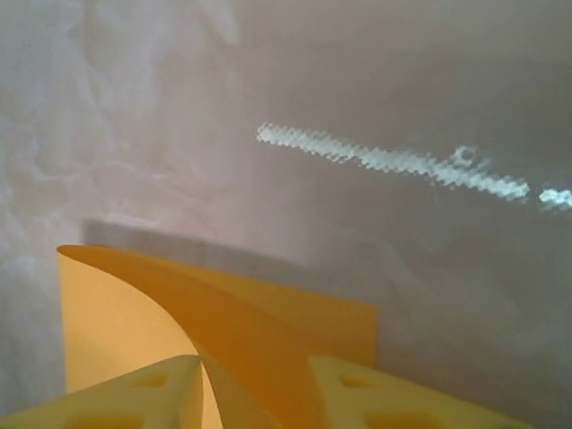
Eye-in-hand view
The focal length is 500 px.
Prompt: So how far is point (563,4) from the paper at (113,314)?
(a) 120 mm (b) 28 mm (c) 58 mm (d) 13 mm
Response: a

Prompt: Does point (151,165) appear closer to the camera than point (50,76) in this picture?
(a) Yes (b) No
Response: a

Prompt: Find which of point (305,122) and the paper at (113,314) lies farther from the camera.
(a) point (305,122) (b) the paper at (113,314)
Response: b

Prompt: Which is the more faraway one, point (401,32) or point (28,414)?
(a) point (401,32) (b) point (28,414)
Response: a

